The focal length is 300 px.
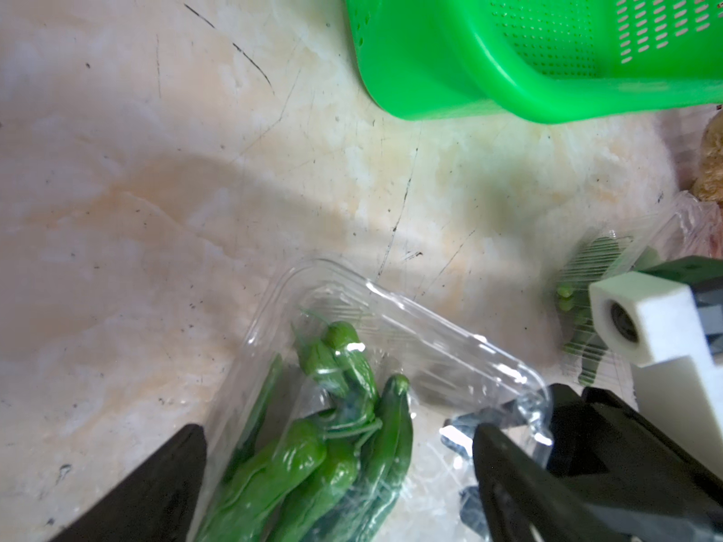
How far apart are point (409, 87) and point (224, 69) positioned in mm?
92

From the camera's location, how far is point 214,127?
142 mm

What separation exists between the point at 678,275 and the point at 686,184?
1.493ft

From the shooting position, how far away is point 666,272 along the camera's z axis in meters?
0.154

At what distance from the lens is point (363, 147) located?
0.186 m

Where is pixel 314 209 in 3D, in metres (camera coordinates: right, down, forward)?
(-0.027, -0.033, 0.171)

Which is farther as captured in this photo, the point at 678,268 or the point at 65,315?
the point at 678,268

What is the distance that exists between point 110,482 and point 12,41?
17.0cm

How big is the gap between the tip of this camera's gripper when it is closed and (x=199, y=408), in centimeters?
8.6

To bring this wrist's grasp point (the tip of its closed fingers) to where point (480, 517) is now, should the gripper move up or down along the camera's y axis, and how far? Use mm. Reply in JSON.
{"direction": "down", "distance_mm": 54}

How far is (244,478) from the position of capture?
0.131 metres

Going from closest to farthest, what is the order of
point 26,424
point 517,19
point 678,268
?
point 26,424, point 678,268, point 517,19

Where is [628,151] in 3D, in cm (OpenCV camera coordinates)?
(30.3, -12.9, 37.2)

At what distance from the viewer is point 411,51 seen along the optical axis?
0.136 meters

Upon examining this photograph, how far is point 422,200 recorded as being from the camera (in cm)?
21.2

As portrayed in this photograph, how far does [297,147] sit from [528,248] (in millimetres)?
216

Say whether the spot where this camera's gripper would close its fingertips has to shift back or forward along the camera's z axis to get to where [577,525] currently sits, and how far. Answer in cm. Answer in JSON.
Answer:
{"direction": "back", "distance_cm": 3.3}

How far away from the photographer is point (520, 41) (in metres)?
0.260

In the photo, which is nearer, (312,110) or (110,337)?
(110,337)

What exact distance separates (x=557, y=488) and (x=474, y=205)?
0.196 meters

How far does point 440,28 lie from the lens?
0.322ft

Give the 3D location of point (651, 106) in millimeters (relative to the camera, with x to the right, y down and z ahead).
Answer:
(137, -74, 156)

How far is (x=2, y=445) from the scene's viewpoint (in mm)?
106

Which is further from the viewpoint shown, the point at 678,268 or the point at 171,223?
the point at 678,268

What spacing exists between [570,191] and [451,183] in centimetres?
16.0

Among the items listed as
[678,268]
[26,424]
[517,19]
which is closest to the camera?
[26,424]

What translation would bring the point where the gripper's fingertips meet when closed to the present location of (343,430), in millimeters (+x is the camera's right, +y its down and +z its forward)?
(-2, 21, 50)
